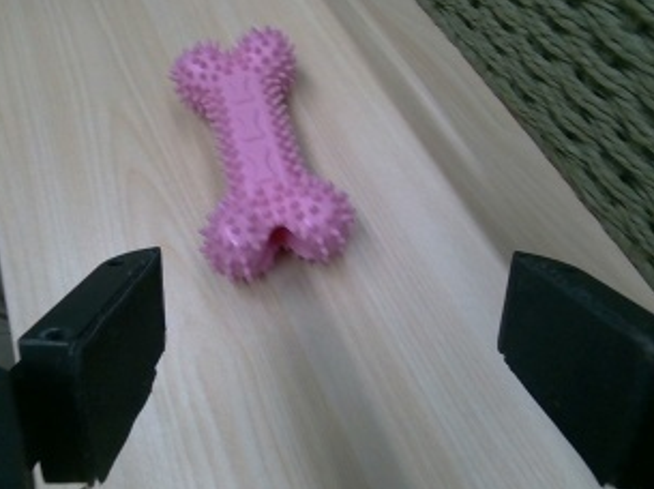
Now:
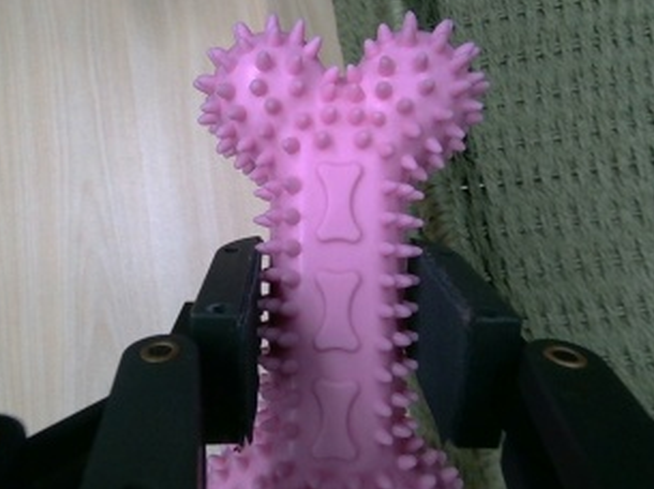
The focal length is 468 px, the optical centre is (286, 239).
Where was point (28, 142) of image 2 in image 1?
[36, 88]
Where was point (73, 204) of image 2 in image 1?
[101, 132]
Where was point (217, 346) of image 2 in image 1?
on the gripper
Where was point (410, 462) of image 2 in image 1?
moved
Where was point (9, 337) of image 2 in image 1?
[34, 297]
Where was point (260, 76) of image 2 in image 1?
moved
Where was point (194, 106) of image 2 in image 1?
[223, 15]
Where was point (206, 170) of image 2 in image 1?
hidden
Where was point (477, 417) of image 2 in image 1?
on the gripper
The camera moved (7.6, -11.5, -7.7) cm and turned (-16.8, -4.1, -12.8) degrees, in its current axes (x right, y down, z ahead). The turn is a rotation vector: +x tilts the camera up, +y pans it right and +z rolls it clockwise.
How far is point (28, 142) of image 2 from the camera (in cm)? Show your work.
Same point in image 1: (36, 88)
Lens distortion: small
Without the rotation = (36, 88) rotated by (16.8, 4.1, 12.8) degrees = (100, -134)
Shift in y = -134 - 142 = -276 px
Pixels from centre = -134 - 239 = -373 px
Depth = (focal length * move down - pixels from centre * move ahead) / shift = (468 * (-11.5) - (-373) * (-7.7)) / (-276) = (-5382 - 2872.1) / (-276) = -8254.1 / (-276) = 29.9 cm
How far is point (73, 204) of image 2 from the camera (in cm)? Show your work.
Same point in image 1: (101, 132)
Lens distortion: small
Without the rotation = (101, 132) rotated by (16.8, 4.1, 12.8) degrees = (164, -63)
Shift in y = -63 - 204 = -267 px
Pixels from centre = -63 - 239 = -302 px
Depth = (focal length * move down - pixels from centre * move ahead) / shift = (468 * (-11.5) - (-302) * (-7.7)) / (-267) = (-5382 - 2325.4) / (-267) = -7707.4 / (-267) = 28.9 cm
